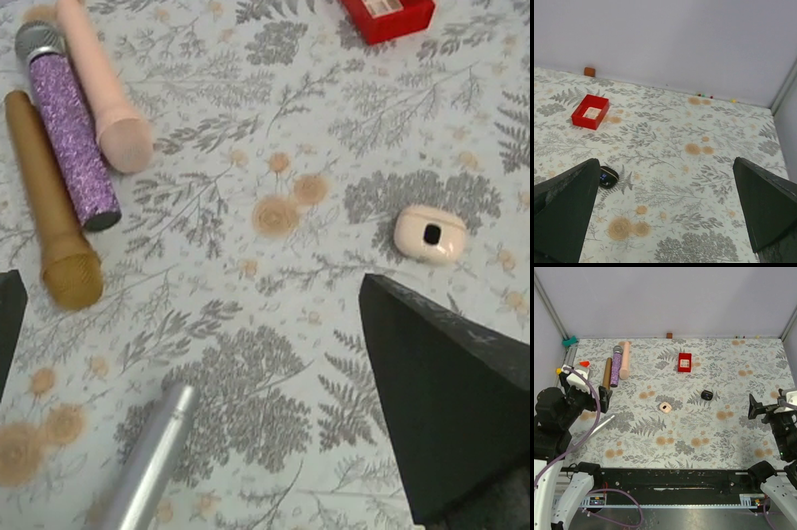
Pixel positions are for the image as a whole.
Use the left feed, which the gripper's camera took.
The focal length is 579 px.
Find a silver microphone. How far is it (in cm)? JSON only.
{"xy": [156, 456], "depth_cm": 39.4}
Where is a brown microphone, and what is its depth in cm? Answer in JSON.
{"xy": [52, 208], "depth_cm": 48.6}
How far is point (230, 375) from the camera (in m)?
0.442
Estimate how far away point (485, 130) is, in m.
0.521
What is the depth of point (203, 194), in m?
0.517
